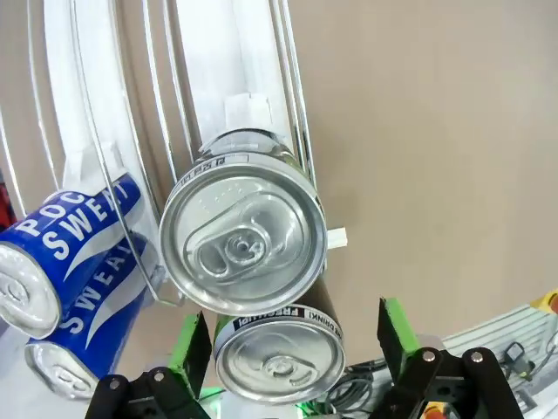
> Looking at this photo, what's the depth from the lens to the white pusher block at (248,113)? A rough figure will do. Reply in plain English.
Roughly 0.22 meters.
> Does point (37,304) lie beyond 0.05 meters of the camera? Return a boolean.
true
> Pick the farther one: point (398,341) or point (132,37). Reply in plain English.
Point (132,37), I'd say.
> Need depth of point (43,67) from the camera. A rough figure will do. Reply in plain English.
Somewhere near 0.18 meters.
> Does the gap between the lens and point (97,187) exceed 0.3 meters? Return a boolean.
false
